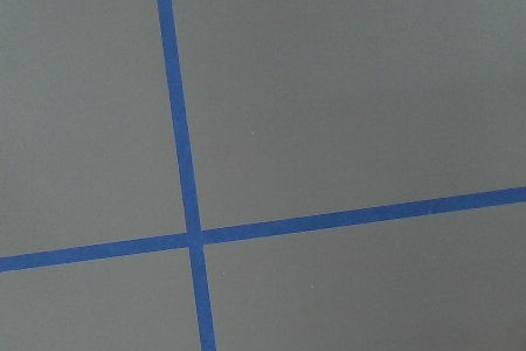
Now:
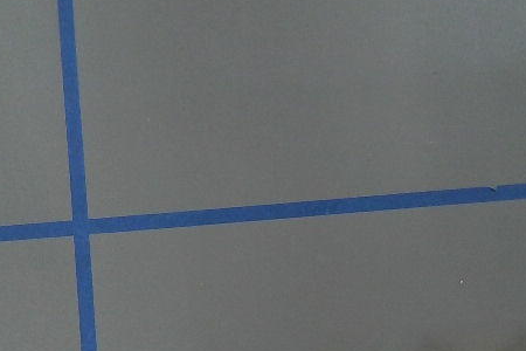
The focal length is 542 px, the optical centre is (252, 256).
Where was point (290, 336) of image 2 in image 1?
[400, 332]
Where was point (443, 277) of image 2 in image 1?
out of view
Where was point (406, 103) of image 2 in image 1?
[501, 102]
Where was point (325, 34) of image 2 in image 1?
[419, 40]
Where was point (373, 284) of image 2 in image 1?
[478, 279]
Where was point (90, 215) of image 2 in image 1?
[203, 227]
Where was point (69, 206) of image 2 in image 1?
[183, 219]
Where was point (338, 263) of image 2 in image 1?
[443, 260]
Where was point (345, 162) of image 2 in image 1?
[445, 162]
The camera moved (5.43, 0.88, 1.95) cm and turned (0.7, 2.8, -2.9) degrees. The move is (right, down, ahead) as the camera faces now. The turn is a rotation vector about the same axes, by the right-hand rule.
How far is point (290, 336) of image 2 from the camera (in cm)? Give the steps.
In image 1: (400, 332)
Lens distortion: small
Without the rotation = (400, 332) rotated by (-0.7, -2.8, 2.9) degrees = (368, 344)
Shift in x = 368 - 290 = 78 px
Pixels from centre = 368 - 252 = 116 px
Depth = (focal length * move right - pixels from centre * move ahead) / shift = (542 * 5.43 - 116 * 1.95) / 78 = (2943.06 - 226.2) / 78 = 2716.86 / 78 = 34.8 cm
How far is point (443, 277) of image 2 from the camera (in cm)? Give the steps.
In image 1: out of view, so can't triangulate
Estimated depth: about 35.2 cm
